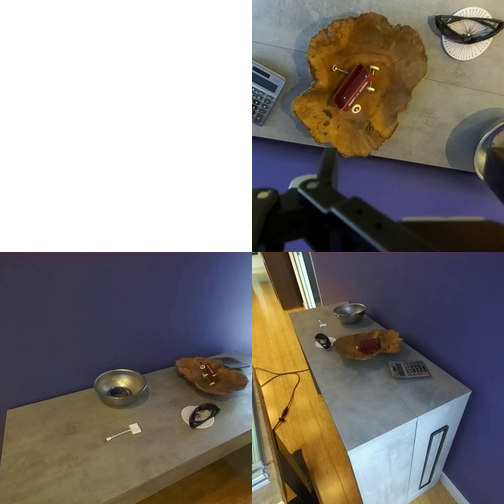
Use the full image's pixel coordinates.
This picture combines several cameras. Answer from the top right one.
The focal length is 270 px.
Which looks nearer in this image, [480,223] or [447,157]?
[480,223]

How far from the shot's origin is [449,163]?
0.736 meters

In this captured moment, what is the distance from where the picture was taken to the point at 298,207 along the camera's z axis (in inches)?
4.30

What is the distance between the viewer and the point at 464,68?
613 mm

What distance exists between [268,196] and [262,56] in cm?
52.0

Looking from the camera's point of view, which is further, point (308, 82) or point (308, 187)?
point (308, 82)

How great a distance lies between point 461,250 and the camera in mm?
84

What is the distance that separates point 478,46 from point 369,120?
27.5 cm

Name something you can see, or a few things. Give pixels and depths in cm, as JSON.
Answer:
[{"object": "red toy wagon", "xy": [353, 88], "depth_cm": 54.8}, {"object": "white round coaster", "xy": [462, 52], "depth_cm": 58.8}, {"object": "calculator", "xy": [252, 90], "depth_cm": 56.9}, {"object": "brown wooden tray", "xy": [365, 132], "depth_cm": 62.5}]

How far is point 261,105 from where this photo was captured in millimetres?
586

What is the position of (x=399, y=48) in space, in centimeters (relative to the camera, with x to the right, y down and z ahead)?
(4.2, -15.3, 54.8)

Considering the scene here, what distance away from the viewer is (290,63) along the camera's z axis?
56.6cm

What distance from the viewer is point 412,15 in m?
0.548

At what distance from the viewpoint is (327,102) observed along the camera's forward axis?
22.90 inches

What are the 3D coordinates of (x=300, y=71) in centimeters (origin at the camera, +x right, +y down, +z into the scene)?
(-16.7, -11.8, 57.7)

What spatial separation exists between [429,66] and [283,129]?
364mm

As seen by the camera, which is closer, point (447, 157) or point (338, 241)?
point (338, 241)

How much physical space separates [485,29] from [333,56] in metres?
0.309
